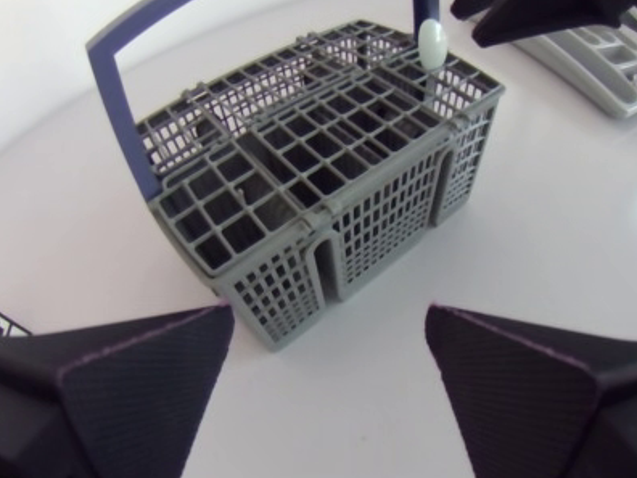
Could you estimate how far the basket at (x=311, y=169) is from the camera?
17.3 centimeters
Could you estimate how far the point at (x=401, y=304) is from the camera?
25.7 centimeters
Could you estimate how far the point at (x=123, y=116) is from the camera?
13.7 centimeters
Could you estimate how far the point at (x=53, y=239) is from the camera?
33.0 centimeters
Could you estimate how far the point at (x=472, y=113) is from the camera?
18.4 centimeters
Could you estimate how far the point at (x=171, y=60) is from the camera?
51.5 centimeters
